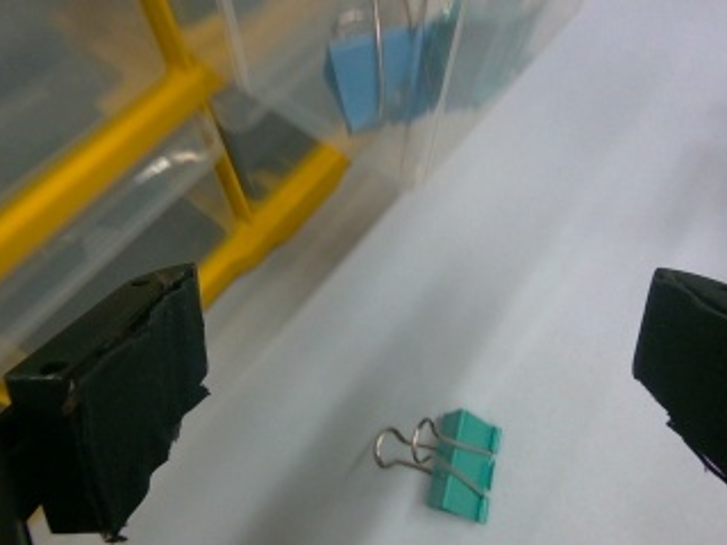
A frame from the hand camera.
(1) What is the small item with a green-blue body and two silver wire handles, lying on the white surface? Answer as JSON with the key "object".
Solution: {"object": "binder clip"}
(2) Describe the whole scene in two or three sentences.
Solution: A teal binder clip with silver wire handles lies on a white surface between two dark gripper fingers. Behind it, a clear container holds more clips, one of them blue, and a yellow frame with clear panels stands at the upper left.
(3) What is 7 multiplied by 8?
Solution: 7 multiplied by 8 is 56.
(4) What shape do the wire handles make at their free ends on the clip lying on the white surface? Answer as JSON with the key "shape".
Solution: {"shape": "rounded loop"}
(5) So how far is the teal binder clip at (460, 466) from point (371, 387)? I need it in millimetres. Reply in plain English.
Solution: They're about 56 mm apart.
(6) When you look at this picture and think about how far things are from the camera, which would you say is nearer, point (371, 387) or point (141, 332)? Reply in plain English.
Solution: Point (141, 332) sits closer.
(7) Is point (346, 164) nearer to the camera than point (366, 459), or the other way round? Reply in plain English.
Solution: Point (366, 459) is the nearer one.
